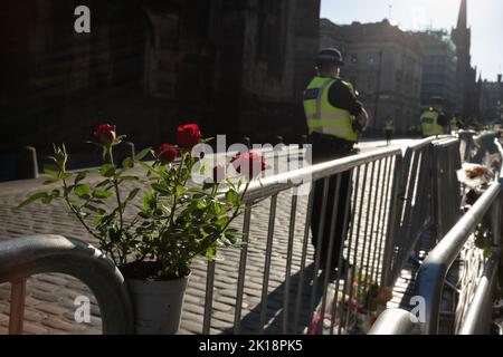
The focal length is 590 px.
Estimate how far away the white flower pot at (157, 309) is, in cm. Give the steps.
Opposite edges: (126, 281), (188, 280)
Real size ≈ 15.0 cm
Size in pixels = √((188 - 126)² + (281 - 280)²) = 62 px
Distance = focal length × real size / size in pixels = 590 × 15.0 / 62 = 142.7 cm
